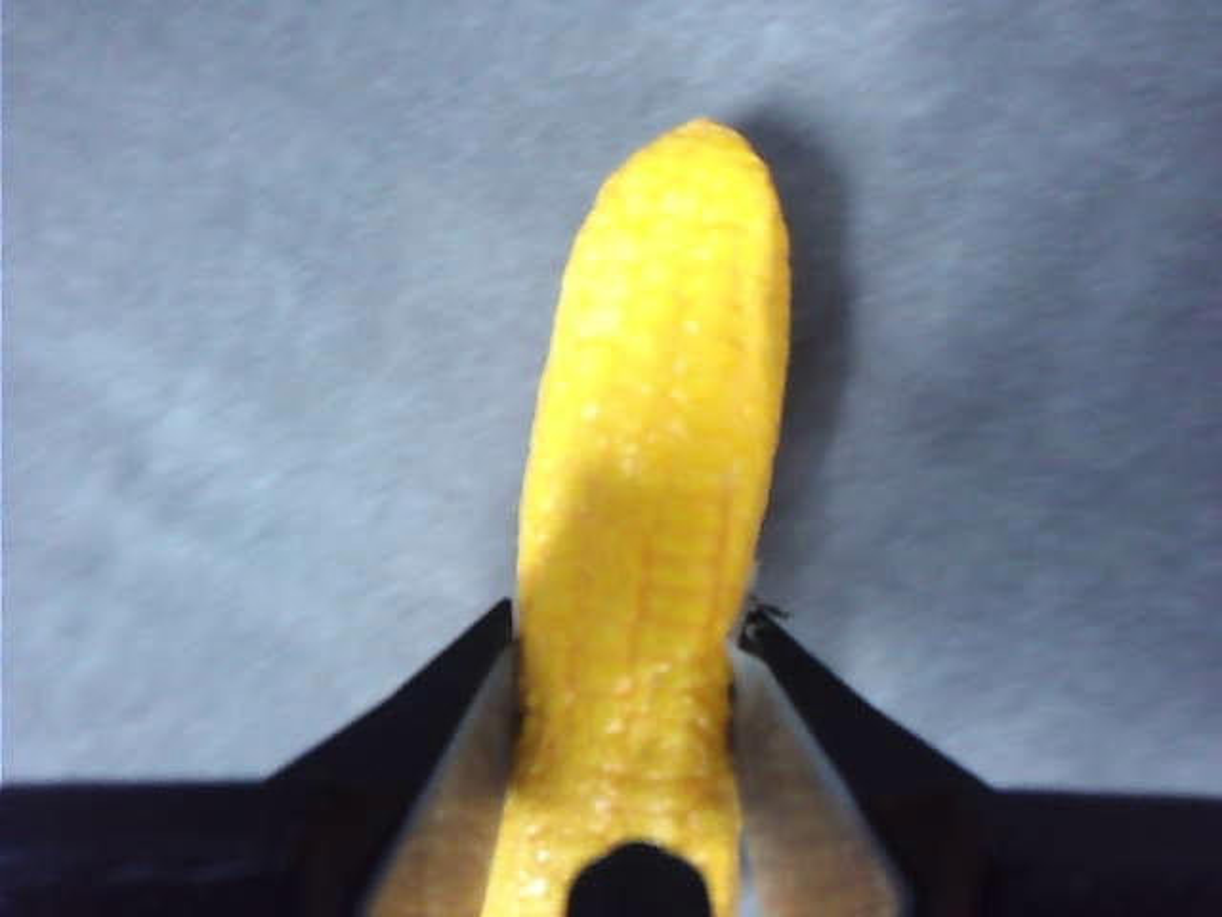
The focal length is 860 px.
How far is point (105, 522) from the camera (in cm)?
16.8
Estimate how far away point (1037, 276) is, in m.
0.131
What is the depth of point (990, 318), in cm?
13.3
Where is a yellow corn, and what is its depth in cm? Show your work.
Pixel: (663, 381)
Edge pixels: (522, 511), (756, 533)
Size in the image = sqrt((756 - 522)^2 + (533 - 511)^2) = 235 px
Actual size ≈ 3.1 cm
Distance from the camera = focal length * actual size / size in the image = 860 * 3.1 / 235 = 11.3 cm
